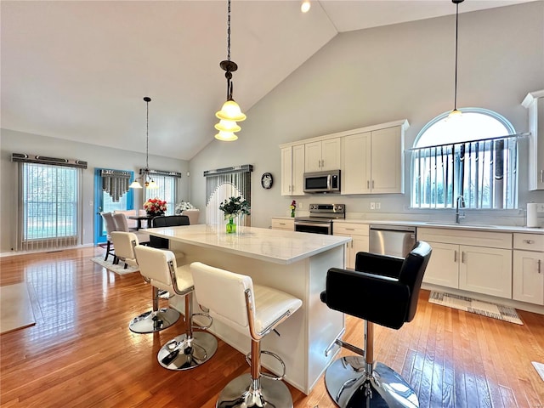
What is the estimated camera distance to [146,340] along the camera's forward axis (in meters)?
1.98

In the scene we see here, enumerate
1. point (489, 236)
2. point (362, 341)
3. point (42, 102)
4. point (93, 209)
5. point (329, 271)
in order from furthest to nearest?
point (93, 209) > point (42, 102) > point (489, 236) > point (362, 341) > point (329, 271)

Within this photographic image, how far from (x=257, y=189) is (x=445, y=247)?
4039 mm

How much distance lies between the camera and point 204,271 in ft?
3.84

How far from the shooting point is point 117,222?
4.36m

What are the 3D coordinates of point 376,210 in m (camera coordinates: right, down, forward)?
(1.82, 0.11, 3.90)

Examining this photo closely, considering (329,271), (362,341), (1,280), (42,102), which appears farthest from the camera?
(42,102)

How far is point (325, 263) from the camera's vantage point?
1631mm

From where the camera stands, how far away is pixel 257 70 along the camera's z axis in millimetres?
4664

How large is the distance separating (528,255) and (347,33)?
4.31 m

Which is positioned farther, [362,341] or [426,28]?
[426,28]

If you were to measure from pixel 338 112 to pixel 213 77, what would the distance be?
2.62 meters

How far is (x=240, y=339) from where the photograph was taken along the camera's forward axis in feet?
6.03

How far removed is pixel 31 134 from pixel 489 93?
854 cm

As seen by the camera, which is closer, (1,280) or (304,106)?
(1,280)

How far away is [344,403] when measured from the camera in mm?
1352

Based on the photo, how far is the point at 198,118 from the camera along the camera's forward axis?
5.77 metres

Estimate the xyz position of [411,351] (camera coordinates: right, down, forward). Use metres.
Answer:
(1.15, 1.22, 1.84)

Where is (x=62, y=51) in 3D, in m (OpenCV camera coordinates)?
(-3.17, -2.31, 3.38)

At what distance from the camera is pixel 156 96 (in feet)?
15.3

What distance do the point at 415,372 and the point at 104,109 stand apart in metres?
6.40

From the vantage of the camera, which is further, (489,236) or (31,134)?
(31,134)

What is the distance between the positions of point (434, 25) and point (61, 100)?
6.59 meters
